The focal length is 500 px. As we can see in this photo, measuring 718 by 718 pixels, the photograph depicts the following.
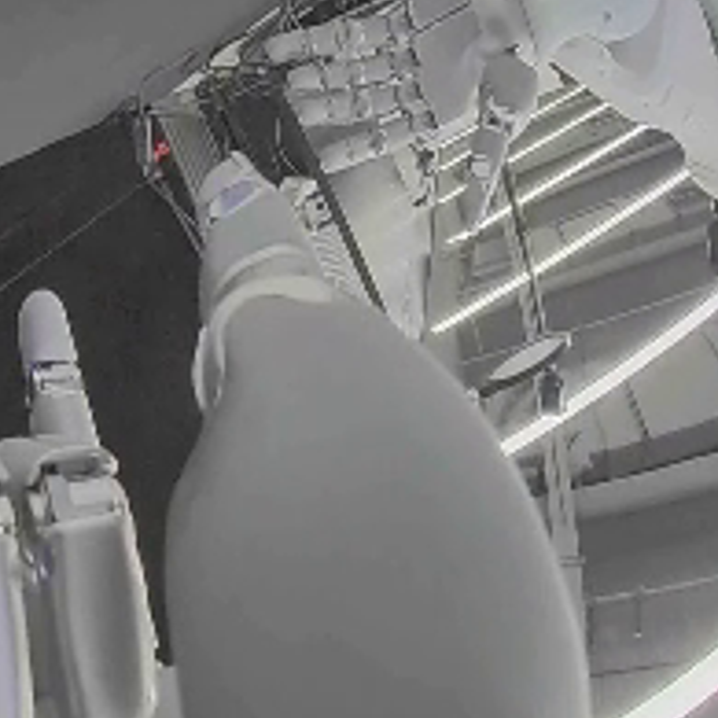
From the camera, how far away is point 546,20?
1.129 feet

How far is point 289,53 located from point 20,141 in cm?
30.7

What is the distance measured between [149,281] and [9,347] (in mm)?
342

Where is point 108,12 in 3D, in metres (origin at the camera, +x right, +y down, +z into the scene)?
(-0.174, -0.219, 0.312)

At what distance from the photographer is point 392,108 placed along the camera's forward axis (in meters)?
0.39

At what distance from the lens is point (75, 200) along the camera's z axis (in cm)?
82.7

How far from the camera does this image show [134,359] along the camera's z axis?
92.2 cm

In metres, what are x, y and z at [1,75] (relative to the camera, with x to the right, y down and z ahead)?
(-0.236, -0.170, 0.264)

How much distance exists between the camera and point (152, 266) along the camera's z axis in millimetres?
985

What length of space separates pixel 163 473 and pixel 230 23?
0.70 m

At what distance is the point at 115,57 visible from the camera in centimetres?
41.8

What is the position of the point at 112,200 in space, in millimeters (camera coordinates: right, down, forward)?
(-487, -269, 904)

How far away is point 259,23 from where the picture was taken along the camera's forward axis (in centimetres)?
73.7

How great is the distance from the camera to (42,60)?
295mm

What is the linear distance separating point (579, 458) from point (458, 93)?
13.034ft

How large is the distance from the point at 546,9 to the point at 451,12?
71 millimetres

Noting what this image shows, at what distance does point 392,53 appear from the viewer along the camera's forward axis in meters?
0.37
